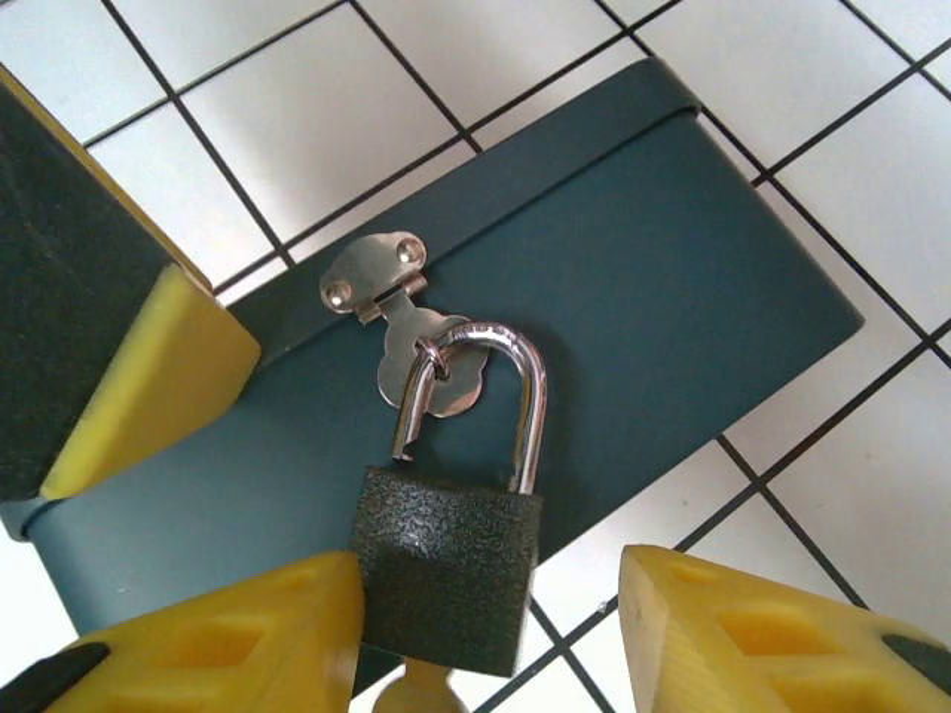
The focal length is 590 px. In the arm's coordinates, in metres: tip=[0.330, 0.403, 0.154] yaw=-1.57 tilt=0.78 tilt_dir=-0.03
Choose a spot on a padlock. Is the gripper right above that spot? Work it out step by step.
Padlock: at (448, 557)
Going straight down, the gripper lands at: (488, 579)
Gap right in the image ≈ -0.006 m
Gap up in the image ≈ 0.003 m
Image right, in the arm's axes = (cos(yaw), sin(yaw)) = (cos(-1.57), sin(-1.57)) = (0.001, -1.000)
Image up, in the arm's axes = (-sin(yaw), cos(yaw)) = (1.000, 0.001)
Move = gap right × image right + gap up × image up = -0.006 × (0.001, -1.000) + 0.003 × (1.000, 0.001) = (0.003, 0.006) m
New position = tip + move = (0.330, 0.403) + (0.003, 0.006) = (0.333, 0.409) m
Length of the move = √(0.003² + 0.006²) = 0.007 m
Lined up (within 0.02 m)? 0.007 < 0.02, so yes
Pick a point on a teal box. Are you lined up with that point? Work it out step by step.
Teal box: at (641, 282)
Going straight down, the gripper lands at: (488, 579)
Gap right in the image ≈ 0.032 m
Gap up in the image ≈ 0.054 m
Image right, in the arm's axes = (cos(yaw), sin(yaw)) = (cos(-1.57), sin(-1.57)) = (0.001, -1.000)
Image up, in the arm's axes = (-sin(yaw), cos(yaw)) = (1.000, 0.001)
Move = gap right × image right + gap up × image up = 0.032 × (0.001, -1.000) + 0.054 × (1.000, 0.001) = (0.054, -0.032) m
New position = tip + move = (0.330, 0.403) + (0.054, -0.032) = (0.384, 0.371) m
Length of the move = √(0.054² + (-0.032)²) = 0.063 m
Lined up (within 0.02 m)? 0.063 ≥ 0.02, so no
